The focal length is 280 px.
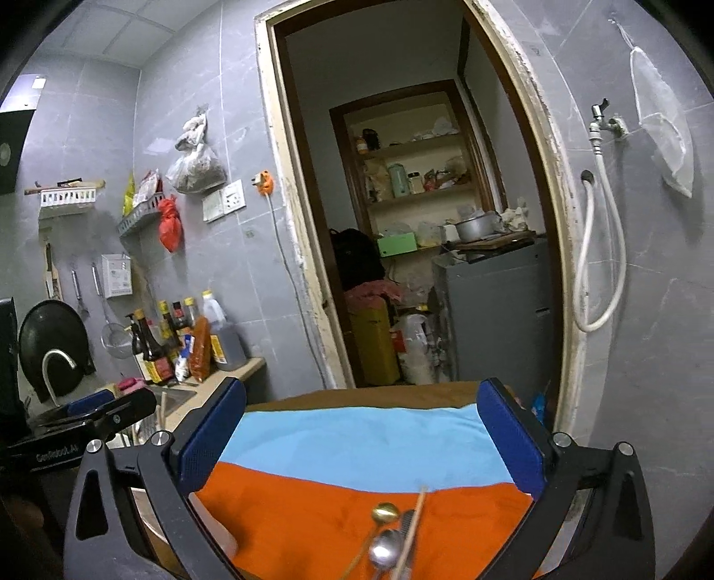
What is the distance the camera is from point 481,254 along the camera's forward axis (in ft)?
3.328

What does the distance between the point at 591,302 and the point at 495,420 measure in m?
0.734

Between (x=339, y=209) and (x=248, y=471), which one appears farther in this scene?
(x=339, y=209)

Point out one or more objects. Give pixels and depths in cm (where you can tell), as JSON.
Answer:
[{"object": "gold spoon", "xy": [385, 512], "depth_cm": 23.1}, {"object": "single chopstick", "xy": [413, 531], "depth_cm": 19.6}, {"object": "silver spoon", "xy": [386, 551]}]

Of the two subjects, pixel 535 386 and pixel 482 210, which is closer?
pixel 535 386

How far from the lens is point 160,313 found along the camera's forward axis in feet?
3.017

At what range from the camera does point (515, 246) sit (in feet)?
3.100

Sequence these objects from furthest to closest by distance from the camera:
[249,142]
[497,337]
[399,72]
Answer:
[399,72], [497,337], [249,142]

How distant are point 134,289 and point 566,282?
1.483 m

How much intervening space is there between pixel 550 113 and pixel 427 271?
4.975 ft

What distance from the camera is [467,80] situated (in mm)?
1257

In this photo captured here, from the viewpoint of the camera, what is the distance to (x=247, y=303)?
801mm

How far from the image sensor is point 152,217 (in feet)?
2.560

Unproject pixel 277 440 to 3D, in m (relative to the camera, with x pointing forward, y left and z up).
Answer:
(0.378, 0.127, -0.218)

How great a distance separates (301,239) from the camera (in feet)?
2.386

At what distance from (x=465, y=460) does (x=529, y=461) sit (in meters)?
0.270

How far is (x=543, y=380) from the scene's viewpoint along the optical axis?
1.004 m

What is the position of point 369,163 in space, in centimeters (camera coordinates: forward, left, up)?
(182.8, -7.7, 100.2)
